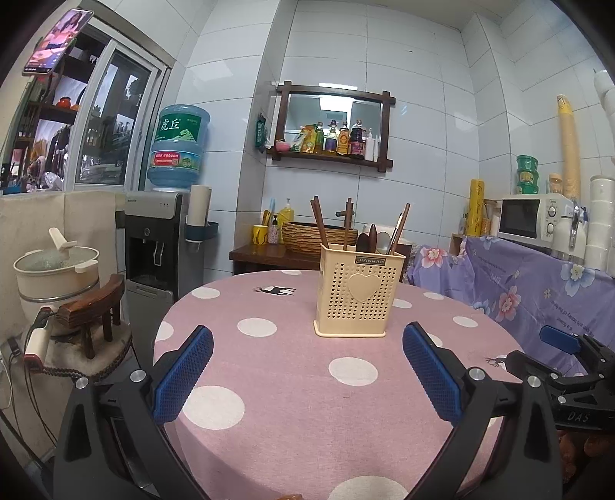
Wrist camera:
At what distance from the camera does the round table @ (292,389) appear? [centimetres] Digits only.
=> 25.8
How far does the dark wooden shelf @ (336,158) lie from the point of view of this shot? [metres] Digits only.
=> 1.291
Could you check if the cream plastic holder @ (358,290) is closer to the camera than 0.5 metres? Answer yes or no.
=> Yes
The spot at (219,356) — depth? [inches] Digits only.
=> 11.8
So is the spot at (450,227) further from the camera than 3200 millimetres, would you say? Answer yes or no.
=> No
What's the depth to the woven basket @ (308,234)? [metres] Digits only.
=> 1.038
